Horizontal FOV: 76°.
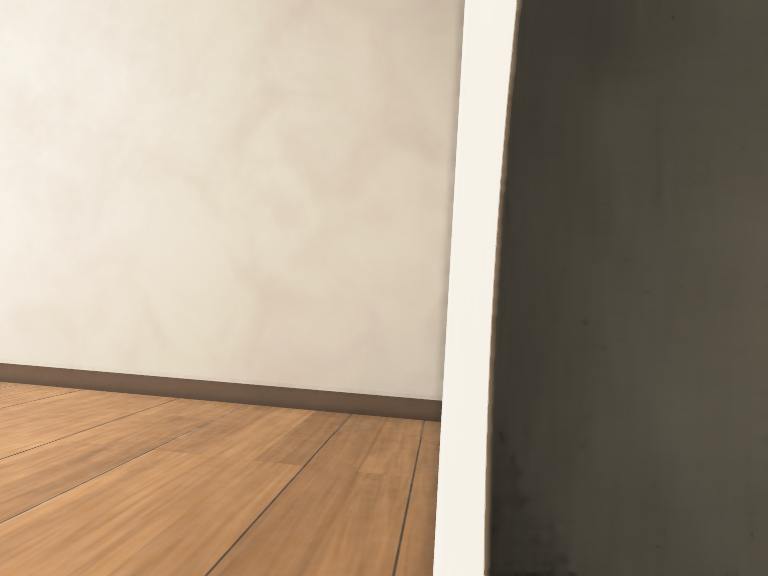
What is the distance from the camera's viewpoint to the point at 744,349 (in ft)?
0.441

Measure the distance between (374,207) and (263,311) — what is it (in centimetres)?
68.4

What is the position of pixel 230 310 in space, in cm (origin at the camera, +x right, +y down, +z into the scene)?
(-70.0, 10.3, 222.0)

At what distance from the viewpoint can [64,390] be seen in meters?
2.245

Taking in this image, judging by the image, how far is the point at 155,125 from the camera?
2304 millimetres

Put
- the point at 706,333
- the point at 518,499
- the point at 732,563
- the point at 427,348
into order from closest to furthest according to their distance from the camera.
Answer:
the point at 732,563, the point at 706,333, the point at 518,499, the point at 427,348

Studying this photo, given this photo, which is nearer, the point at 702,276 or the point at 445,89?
the point at 702,276

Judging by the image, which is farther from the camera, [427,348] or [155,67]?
[155,67]

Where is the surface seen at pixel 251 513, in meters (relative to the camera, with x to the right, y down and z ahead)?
(-0.298, 0.508, 1.097)

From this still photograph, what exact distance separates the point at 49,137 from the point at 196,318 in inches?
46.09

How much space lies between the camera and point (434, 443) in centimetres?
174.5

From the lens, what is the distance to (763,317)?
5.00 inches

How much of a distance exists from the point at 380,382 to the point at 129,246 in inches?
52.86

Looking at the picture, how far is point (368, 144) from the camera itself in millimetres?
2167

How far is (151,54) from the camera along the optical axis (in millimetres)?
2321

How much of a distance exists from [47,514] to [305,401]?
117.9cm

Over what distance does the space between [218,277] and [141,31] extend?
1250 millimetres

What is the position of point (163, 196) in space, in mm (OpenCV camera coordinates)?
(-1034, -429, 2284)

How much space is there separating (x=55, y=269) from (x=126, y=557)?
192.0 cm

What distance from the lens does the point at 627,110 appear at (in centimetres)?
23.8

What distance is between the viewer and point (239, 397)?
7.197 ft

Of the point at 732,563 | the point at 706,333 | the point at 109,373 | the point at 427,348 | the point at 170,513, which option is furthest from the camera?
the point at 109,373

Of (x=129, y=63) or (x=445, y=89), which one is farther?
(x=129, y=63)
